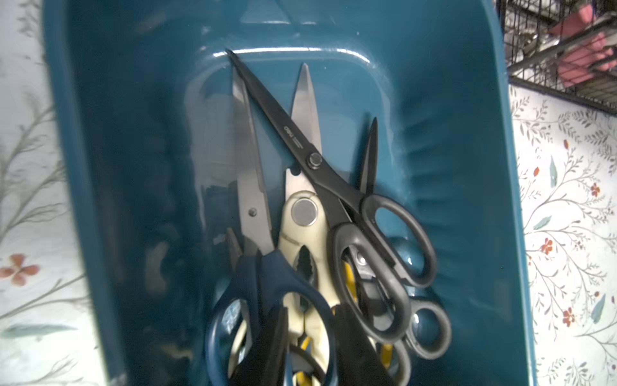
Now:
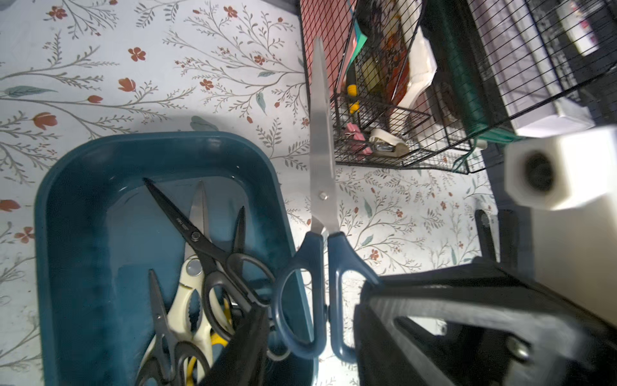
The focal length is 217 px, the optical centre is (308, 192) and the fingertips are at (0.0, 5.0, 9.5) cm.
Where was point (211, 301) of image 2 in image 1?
[342, 270]
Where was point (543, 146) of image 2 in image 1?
out of view
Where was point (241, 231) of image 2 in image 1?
[371, 159]
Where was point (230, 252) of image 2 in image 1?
[363, 193]
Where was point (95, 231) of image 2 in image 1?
[171, 124]
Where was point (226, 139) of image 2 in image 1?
out of view
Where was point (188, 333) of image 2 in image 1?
[299, 314]
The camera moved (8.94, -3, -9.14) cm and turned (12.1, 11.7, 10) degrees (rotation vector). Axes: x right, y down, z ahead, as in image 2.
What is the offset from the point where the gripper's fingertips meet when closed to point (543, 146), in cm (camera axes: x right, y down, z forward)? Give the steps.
Match in image 1: out of view, so can't triangulate
Estimated depth ≈ 10.0 cm
Right of the camera = (x − centre x) × depth / focal length = (543 − 308) × 10.0 / 217 = 10.8 cm
Down from the camera = (y − centre y) × depth / focal length = (146 − 192) × 10.0 / 217 = -2.1 cm
Offset = (right, down, depth) − fingertips = (10.8, -2.1, 10.0) − (0.0, 5.0, 9.5) = (10.8, -7.1, 0.5) cm
Between the fingers? no
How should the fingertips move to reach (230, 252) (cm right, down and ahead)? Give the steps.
Match in image 1: (363, 193)
Lens distortion: small
With the camera's turn undone = (363, 193) rotated by (-12.1, -11.7, -10) degrees = (322, 233)
Parallax in x = 322 − 230 = 92 px
Pixels from centre = 322 − 308 = 14 px
Depth = (focal length × move right − pixels from centre × move ahead) / parallax = (217 × 8.94 − 14 × (-9.14)) / 92 = (1939.98 − (-127.96)) / 92 = 2067.94 / 92 = 22.5 cm
Right of the camera ≈ -8.1 cm
Down from the camera ≈ 5.9 cm
Offset = (right, down, depth) − fingertips = (-8.1, 5.9, 22.5) − (0.0, 5.0, 9.5) = (-8.1, 0.9, 13.0) cm
Between the fingers? no
